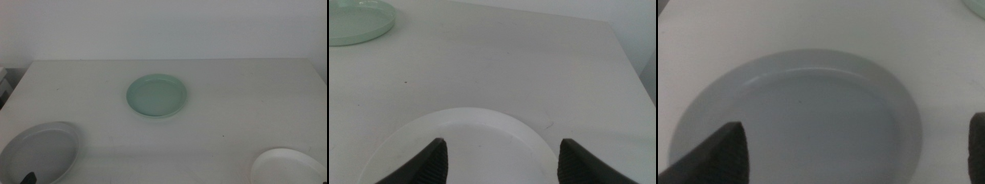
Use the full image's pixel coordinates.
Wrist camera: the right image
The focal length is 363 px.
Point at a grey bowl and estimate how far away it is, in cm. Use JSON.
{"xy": [802, 119], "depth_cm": 30.2}
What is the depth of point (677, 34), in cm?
41.2
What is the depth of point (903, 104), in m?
0.311
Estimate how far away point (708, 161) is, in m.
0.090
